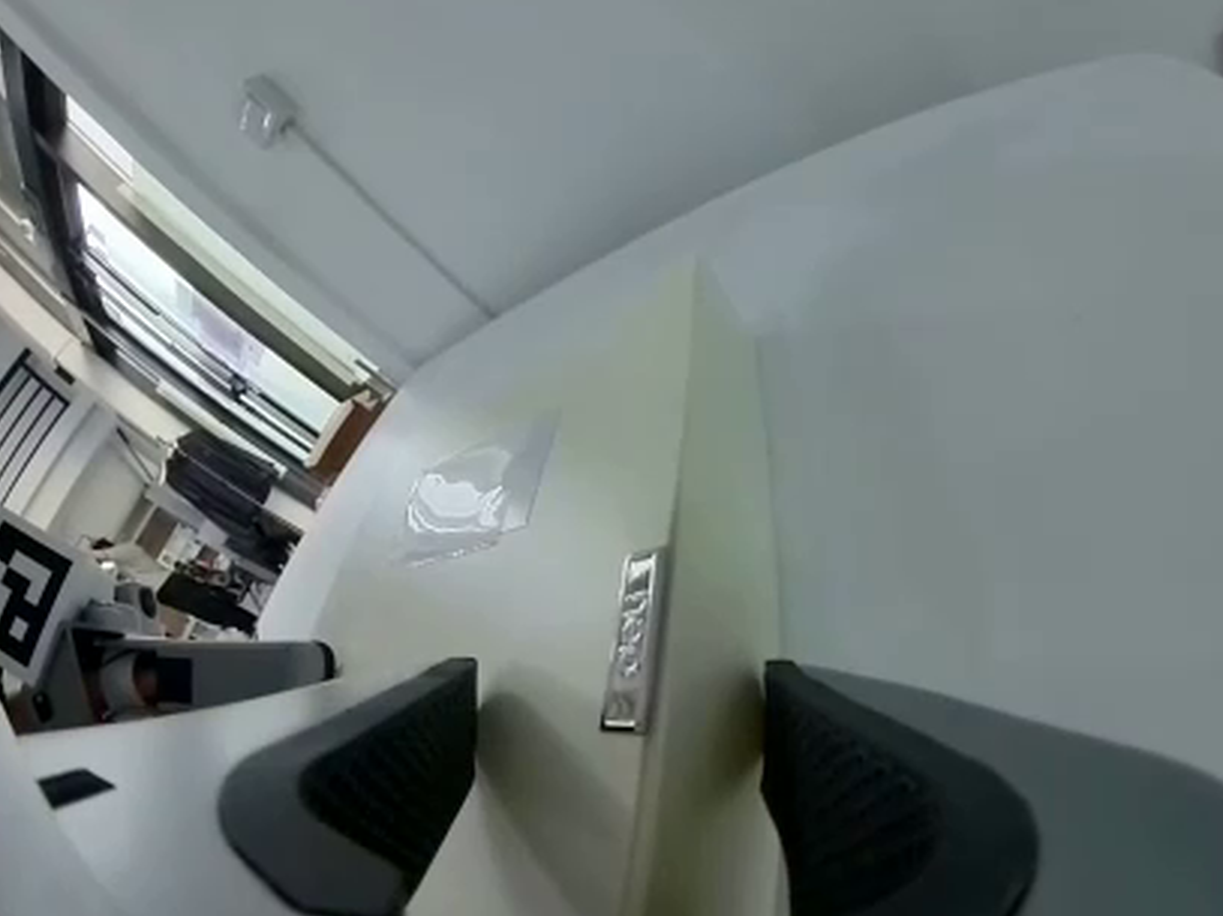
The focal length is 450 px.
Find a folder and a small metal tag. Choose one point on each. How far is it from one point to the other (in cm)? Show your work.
Folder: at (551, 542), depth ≈ 11.5 cm
Small metal tag: at (632, 635), depth ≈ 9.1 cm
Gap in the image plane ≈ 2.5 cm
Depth gap = 11.5 - 9.1 = 2.4 cm
Straight-line distance = √(gap in the image plane² + depth gap²) = √(2.5² + 2.4²) = 3.5 cm
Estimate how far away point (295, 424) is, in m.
2.283
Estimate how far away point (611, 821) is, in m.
0.069
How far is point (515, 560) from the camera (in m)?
0.119
